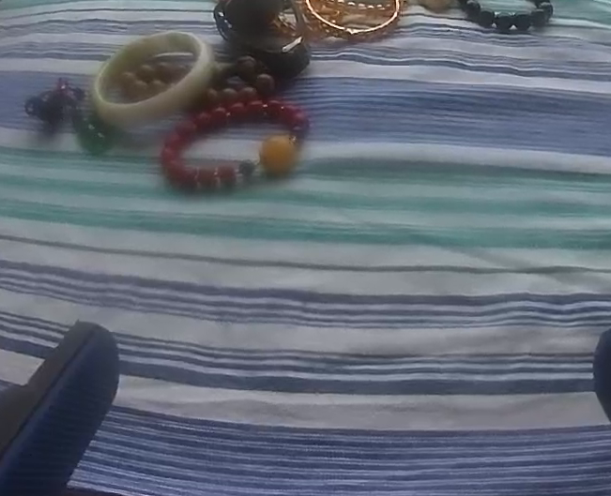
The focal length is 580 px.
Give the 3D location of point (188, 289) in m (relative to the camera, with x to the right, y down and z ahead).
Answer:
(-0.050, 0.019, 0.244)

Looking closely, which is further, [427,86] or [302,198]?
[427,86]

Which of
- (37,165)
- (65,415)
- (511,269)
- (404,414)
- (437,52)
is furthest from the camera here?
(437,52)

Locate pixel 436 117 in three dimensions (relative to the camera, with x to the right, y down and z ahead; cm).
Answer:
(7.3, -7.2, 31.0)

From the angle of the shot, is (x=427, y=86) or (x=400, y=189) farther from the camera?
(x=427, y=86)

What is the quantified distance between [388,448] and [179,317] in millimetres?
98

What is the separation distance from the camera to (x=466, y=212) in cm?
26.5

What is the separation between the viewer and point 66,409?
9.3 centimetres

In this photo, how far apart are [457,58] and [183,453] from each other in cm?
28.3

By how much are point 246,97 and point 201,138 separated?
0.116 ft

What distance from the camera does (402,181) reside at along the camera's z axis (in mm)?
281

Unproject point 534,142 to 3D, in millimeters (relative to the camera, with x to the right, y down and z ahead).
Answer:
(125, -55, 294)

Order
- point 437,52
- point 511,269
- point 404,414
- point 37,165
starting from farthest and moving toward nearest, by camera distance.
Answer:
point 437,52 → point 37,165 → point 511,269 → point 404,414

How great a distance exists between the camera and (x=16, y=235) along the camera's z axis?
10.36 inches

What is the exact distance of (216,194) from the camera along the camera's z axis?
0.915 ft

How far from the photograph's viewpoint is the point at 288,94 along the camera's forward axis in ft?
1.063

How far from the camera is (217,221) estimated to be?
0.877 feet

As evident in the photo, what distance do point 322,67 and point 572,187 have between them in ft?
0.546

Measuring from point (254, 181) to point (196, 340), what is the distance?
91 millimetres

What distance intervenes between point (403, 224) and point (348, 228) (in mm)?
25

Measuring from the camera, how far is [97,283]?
9.67 inches

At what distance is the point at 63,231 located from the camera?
0.265m

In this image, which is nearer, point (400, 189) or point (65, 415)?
point (65, 415)
